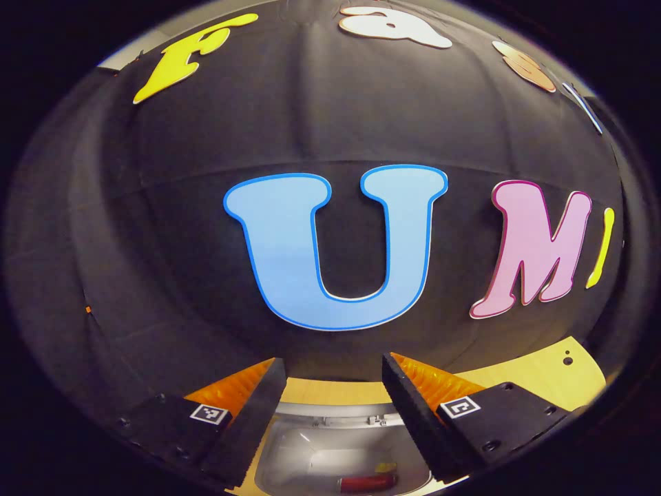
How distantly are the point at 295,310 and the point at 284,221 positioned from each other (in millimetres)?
184

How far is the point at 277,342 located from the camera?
17.02 inches

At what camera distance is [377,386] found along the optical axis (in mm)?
496

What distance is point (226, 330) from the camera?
0.425 metres

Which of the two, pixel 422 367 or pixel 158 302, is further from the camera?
pixel 158 302

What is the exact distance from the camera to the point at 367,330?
39.9 centimetres

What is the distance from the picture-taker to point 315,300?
1.219 ft

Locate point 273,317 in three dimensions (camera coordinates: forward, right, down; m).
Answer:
(0.402, -0.111, 0.153)

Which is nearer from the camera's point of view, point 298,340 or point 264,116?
point 264,116

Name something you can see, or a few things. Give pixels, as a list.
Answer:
- pop can (368,482)
- bin (303,455)

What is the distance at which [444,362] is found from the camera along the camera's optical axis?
0.451 m

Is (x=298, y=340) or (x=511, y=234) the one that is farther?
(x=298, y=340)

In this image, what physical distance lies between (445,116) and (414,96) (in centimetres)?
6.0

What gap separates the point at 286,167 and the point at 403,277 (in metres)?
0.270

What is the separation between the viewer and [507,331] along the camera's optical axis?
387 mm

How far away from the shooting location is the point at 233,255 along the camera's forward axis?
1.171 feet

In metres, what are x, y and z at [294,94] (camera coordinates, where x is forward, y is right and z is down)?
(0.263, -0.057, -0.275)

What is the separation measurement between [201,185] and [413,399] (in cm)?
41.0
